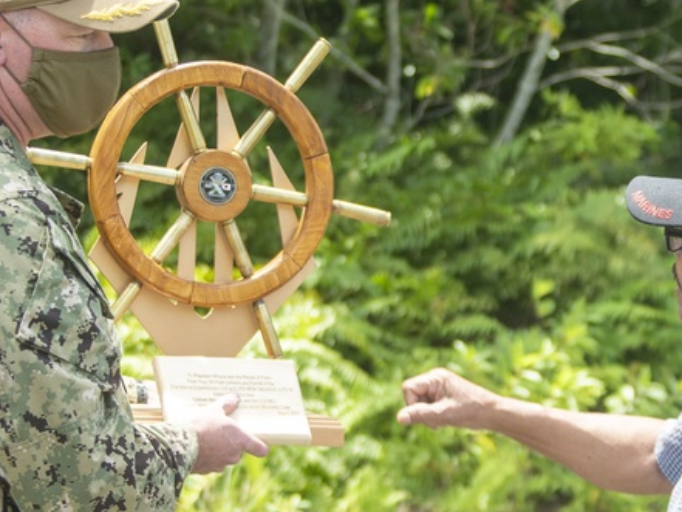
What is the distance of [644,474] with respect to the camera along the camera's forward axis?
2.81 meters

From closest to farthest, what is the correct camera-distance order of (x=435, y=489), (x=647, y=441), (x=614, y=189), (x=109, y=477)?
(x=109, y=477) < (x=647, y=441) < (x=435, y=489) < (x=614, y=189)

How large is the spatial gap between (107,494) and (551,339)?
5165 mm

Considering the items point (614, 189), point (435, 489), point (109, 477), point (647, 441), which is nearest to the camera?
point (109, 477)

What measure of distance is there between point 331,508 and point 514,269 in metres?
1.71

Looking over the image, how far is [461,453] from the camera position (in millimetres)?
6884

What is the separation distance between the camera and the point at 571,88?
8978mm

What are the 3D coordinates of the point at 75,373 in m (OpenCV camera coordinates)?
(-0.38, 0.17, 2.19)

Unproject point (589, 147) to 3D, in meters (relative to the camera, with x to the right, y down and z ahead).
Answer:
(1.32, -0.57, 7.88)

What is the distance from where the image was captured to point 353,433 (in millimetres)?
6696

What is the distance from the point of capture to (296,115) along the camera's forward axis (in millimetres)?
3209

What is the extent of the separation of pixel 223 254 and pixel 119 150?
373 millimetres

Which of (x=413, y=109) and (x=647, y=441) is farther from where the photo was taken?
(x=413, y=109)

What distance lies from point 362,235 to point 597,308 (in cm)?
127

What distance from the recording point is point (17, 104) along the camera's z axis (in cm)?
243

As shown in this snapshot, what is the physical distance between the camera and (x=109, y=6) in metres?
2.47

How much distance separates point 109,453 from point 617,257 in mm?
5495

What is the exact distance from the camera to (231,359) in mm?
3053

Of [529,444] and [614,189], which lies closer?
[529,444]

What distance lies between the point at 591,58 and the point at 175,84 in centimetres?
628

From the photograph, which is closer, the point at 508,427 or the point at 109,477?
the point at 109,477

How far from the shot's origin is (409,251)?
7.70 m

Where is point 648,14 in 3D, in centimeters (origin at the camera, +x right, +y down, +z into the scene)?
(189, -148, 910)
